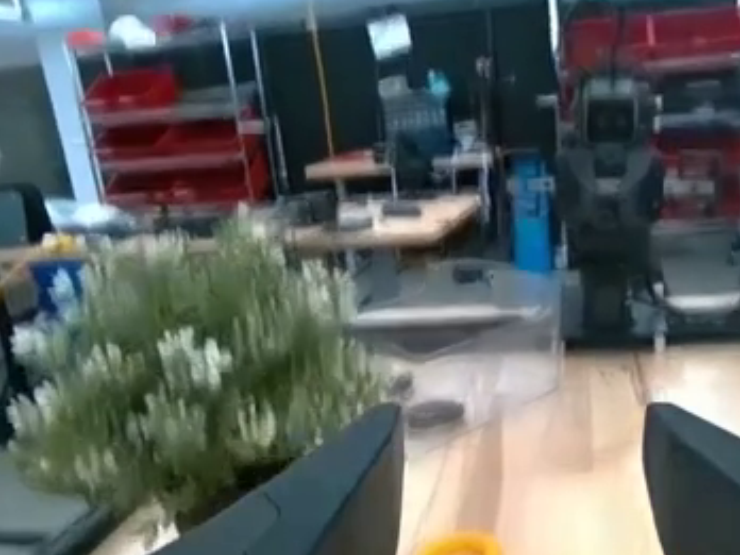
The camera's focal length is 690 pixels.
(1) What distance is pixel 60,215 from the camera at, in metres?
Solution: Estimated at 2.830m.
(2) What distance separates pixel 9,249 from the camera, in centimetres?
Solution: 270.2cm, roughly.
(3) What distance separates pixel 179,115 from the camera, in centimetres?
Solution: It's roughly 522.1cm from the lens.
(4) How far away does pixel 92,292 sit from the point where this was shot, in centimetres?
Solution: About 37.3cm.
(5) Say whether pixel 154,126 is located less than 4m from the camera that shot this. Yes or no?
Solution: no
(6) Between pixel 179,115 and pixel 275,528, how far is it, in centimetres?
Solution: Close to 544.8cm.
